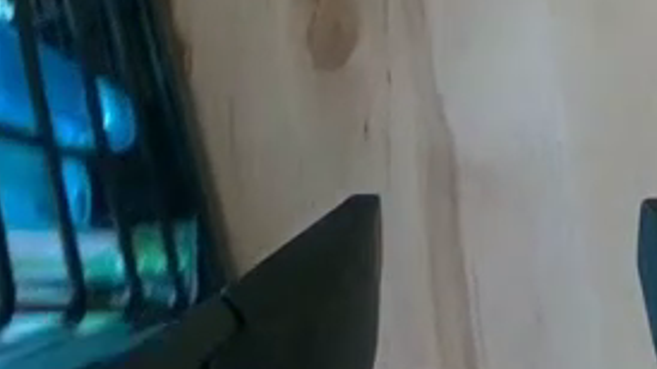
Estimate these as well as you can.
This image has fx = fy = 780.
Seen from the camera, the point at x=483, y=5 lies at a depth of 23 centimetres.
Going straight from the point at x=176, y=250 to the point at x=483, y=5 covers 11 centimetres.
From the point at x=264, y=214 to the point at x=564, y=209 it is 9 centimetres.
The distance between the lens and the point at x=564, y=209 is 22 centimetres.
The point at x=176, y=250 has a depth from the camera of 22 centimetres.
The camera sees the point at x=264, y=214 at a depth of 24 centimetres.
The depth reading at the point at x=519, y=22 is 23 centimetres.
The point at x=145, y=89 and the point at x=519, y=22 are 11 centimetres apart.
